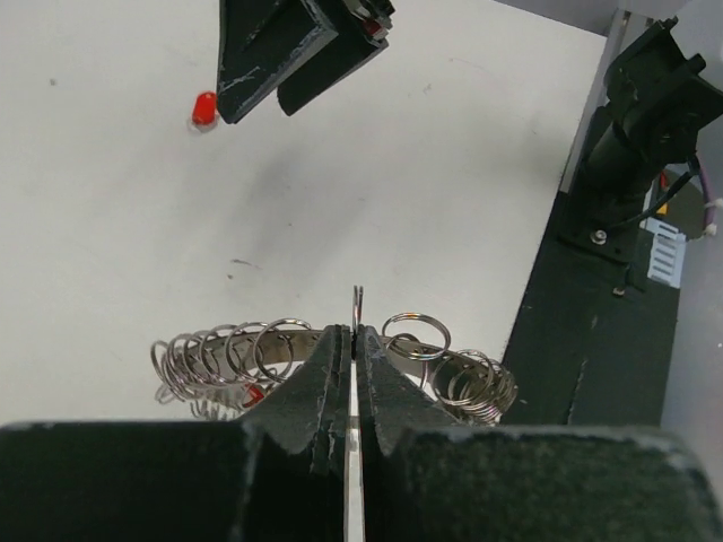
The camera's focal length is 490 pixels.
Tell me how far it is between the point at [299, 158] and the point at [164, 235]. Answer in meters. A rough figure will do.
around 0.15 m

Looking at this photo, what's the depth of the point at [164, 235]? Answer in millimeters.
around 429 mm

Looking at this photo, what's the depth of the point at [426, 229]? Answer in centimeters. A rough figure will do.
around 45 cm

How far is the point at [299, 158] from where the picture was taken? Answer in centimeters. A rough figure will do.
around 49 cm

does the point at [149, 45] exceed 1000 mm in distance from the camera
no

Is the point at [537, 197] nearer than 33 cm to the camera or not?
no

